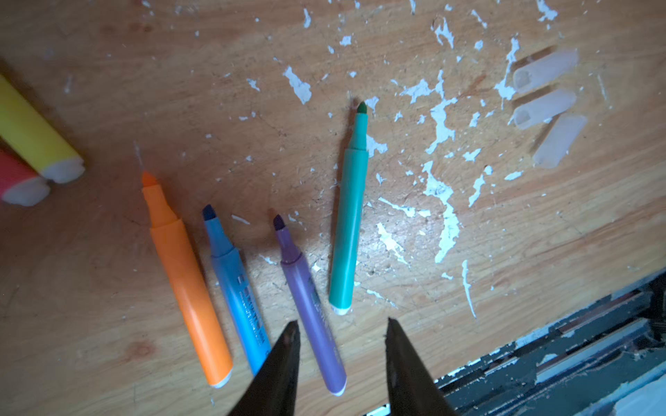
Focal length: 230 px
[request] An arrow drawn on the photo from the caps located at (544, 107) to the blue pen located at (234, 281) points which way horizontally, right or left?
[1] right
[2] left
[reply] [2] left
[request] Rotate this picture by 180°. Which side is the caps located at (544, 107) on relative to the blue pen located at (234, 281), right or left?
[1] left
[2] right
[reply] [1] left
